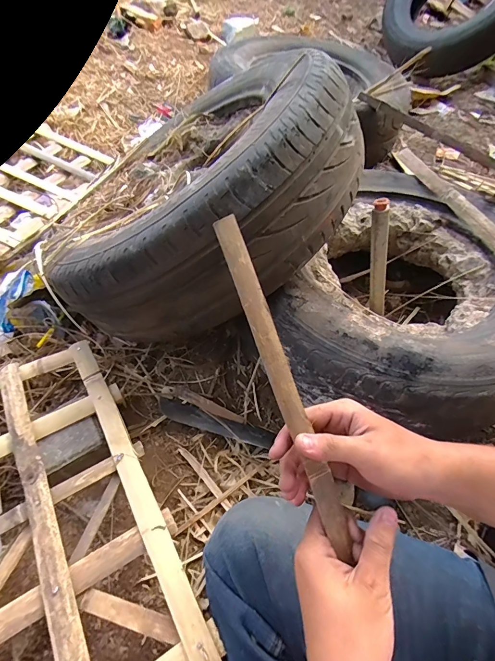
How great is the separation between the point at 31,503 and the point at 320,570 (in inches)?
15.43

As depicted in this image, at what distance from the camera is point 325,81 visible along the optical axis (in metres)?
0.474

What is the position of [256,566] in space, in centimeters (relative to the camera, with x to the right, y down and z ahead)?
(0.9, 24.5, 36.9)

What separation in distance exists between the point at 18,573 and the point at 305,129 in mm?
690

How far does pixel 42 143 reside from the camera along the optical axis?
1.009 m

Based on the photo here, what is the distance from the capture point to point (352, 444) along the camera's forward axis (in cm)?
25.8

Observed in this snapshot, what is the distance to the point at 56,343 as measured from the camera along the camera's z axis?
69.9 cm

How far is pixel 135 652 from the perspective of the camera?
430 millimetres

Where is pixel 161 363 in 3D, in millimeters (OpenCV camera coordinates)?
(-165, 63, 678)

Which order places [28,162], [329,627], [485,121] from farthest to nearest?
1. [485,121]
2. [28,162]
3. [329,627]

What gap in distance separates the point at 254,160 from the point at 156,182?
301 mm

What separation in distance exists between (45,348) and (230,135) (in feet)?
1.726

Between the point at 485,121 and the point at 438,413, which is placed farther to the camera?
the point at 485,121

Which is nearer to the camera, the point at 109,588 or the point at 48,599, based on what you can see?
the point at 48,599

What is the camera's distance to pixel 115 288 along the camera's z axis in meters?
0.480

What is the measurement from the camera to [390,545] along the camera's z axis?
254 mm

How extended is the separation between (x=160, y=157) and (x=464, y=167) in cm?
101.8

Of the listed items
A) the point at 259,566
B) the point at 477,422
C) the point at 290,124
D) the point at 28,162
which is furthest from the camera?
the point at 28,162

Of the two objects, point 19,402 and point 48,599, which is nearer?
point 48,599

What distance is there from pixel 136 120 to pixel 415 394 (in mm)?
1224

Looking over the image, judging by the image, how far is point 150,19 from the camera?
5.122ft

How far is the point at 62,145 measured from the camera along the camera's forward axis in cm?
101.3

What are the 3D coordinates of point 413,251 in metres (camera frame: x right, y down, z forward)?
(0.349, -0.166, 0.745)
